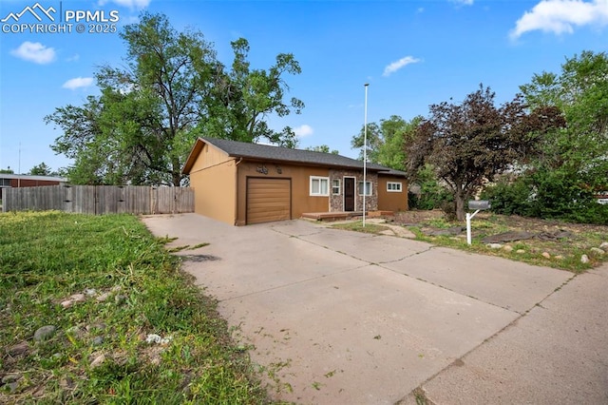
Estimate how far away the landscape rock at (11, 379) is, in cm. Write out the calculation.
Edge pixels: (0, 379), (20, 377)
Actual size ≈ 15.1 cm
Apparent size = √((20 - 0)² + (379 - 377)²) = 20 px
Focal length ≈ 250 px
Depth = focal length × actual size / apparent size = 250 × 15.1 / 20 = 188.8 cm
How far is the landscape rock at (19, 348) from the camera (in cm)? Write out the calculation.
Edge pixels: (8, 352), (28, 345)
Actual size ≈ 18.5 cm
Apparent size = √((28 - 8)² + (352 - 345)²) = 21 px
Depth = focal length × actual size / apparent size = 250 × 18.5 / 21 = 220.2 cm
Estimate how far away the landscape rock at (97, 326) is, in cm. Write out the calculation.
Edge pixels: (85, 328), (106, 326)
Actual size ≈ 21.3 cm
Apparent size = √((106 - 85)² + (328 - 326)²) = 21 px
Depth = focal length × actual size / apparent size = 250 × 21.3 / 21 = 253.6 cm
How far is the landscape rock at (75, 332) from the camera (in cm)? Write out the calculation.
Edge pixels: (66, 332), (85, 329)
Actual size ≈ 18.4 cm
Apparent size = √((85 - 66)² + (332 - 329)²) = 19 px
Depth = focal length × actual size / apparent size = 250 × 18.4 / 19 = 242.1 cm
